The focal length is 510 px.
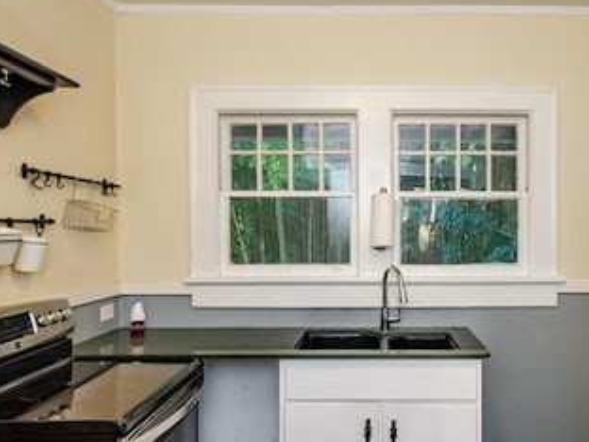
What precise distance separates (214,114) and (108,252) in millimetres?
905

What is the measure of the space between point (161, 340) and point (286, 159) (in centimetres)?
113

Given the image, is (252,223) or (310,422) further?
(252,223)

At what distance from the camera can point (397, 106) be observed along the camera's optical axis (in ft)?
8.92

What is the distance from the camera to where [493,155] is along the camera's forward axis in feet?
9.01

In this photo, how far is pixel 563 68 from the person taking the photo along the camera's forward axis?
260 cm

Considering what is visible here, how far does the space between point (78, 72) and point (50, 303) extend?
1.12 metres

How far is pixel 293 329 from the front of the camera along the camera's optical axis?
2.77 m

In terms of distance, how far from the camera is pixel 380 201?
266 cm

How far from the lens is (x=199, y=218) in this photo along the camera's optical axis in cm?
292

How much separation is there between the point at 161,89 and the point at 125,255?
92 cm

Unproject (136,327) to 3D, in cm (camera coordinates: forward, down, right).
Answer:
(284, 55, -78)

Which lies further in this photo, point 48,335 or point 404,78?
point 404,78

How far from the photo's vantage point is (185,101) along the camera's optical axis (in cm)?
293

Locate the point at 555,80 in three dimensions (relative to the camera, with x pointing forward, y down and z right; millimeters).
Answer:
(2606, -773, 1432)

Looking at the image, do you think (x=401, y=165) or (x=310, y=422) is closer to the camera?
(x=310, y=422)

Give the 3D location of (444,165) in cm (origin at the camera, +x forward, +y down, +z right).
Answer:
(278, -31, 85)

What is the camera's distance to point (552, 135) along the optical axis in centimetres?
260

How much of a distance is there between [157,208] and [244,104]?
737 mm

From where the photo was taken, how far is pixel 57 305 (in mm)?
2222

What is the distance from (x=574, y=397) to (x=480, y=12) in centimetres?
216
